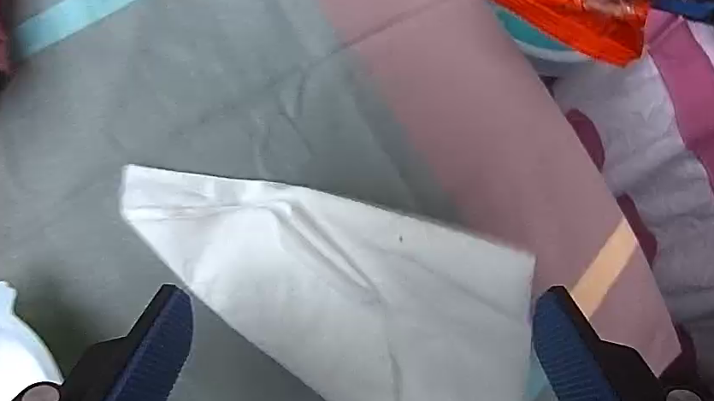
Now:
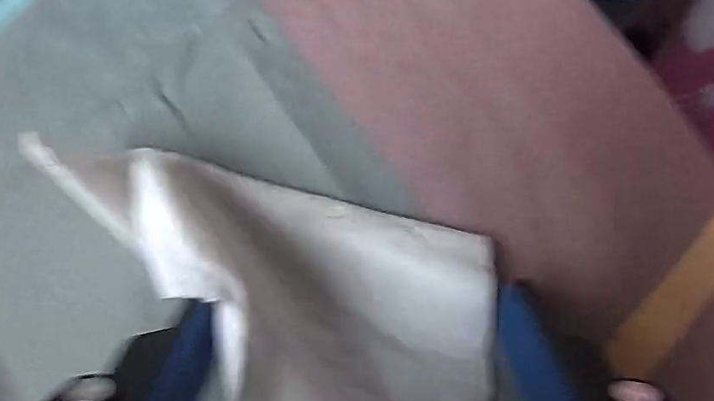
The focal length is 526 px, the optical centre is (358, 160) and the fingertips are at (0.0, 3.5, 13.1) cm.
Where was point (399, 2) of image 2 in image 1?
[442, 71]
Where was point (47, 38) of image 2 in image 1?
[164, 44]
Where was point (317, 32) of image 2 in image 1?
[395, 85]
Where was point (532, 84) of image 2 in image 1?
[517, 139]
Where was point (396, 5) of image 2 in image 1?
[440, 73]
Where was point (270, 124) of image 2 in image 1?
[368, 151]
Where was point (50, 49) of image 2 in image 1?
[169, 54]
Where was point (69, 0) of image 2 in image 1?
[182, 13]
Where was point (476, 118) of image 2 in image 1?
[489, 160]
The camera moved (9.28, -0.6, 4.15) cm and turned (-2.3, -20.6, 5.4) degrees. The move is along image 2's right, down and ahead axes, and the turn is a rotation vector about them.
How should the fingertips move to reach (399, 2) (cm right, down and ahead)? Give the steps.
Match in image 1: (442, 71)
Lens distortion: small
Corrected for the turn = (442, 71) rotated by (2.3, 20.6, -5.4) degrees = (647, 17)
Parallax in x = 647 - 399 = 248 px
Pixels from centre = 647 - 358 = 289 px
Depth = (focal length · move right - pixels from centre · move ahead) / parallax = (526 · 9.28 - 289 · 4.15) / 248 = (4881.28 - 1199.35) / 248 = 3681.93 / 248 = 14.8 cm
Right of the camera ≈ 1.2 cm
Down from the camera ≈ -4.6 cm
Offset = (right, down, depth) - fingertips = (1.2, -4.6, 14.8) - (0.0, 3.5, 13.1) = (1.2, -8.1, 1.7) cm
Between the fingers? no
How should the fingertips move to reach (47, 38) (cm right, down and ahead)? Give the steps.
Match in image 1: (164, 44)
Lens distortion: too large to triangulate
Estimated depth ≈ 14.3 cm
Right of the camera ≈ -9.9 cm
Down from the camera ≈ -3.9 cm
Offset = (right, down, depth) - fingertips = (-9.9, -3.9, 14.3) - (0.0, 3.5, 13.1) = (-9.9, -7.4, 1.2) cm
Between the fingers? no
